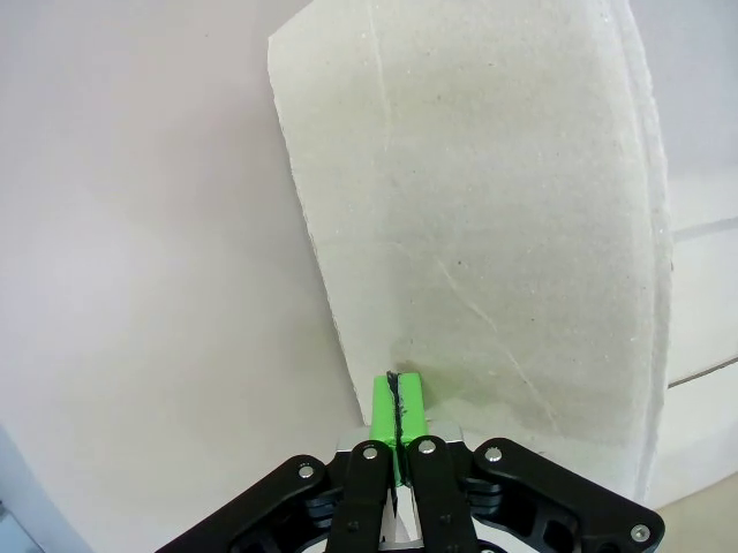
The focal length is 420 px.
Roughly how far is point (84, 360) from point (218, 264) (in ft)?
0.443

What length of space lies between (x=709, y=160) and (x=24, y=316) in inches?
17.27

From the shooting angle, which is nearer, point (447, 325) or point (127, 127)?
point (447, 325)

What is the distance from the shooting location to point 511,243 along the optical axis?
119 millimetres

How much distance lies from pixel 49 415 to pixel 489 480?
1.122 feet

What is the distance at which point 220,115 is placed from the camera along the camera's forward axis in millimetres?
177

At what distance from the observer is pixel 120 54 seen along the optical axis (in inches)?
6.69

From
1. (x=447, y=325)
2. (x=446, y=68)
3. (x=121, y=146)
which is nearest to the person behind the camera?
(x=446, y=68)

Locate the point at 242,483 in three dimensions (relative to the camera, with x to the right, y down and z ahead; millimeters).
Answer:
(-83, 135, 248)

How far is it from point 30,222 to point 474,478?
0.930ft

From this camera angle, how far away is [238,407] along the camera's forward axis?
227 millimetres

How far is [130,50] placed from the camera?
6.65 inches

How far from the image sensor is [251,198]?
0.188 m

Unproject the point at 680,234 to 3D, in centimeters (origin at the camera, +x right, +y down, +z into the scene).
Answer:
(15.8, -2.4, 16.7)

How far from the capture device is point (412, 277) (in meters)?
0.146

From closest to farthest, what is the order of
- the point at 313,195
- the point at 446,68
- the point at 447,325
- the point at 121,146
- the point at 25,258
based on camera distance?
the point at 446,68
the point at 447,325
the point at 313,195
the point at 121,146
the point at 25,258

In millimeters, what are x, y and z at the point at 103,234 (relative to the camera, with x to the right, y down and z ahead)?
(-149, -27, 203)

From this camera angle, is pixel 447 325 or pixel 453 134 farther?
pixel 447 325

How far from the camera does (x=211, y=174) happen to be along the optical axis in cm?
18.7

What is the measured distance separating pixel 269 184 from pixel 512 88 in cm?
12.0

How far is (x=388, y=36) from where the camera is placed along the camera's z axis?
0.117 m

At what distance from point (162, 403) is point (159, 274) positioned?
3.46 inches

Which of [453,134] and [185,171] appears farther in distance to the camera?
[185,171]
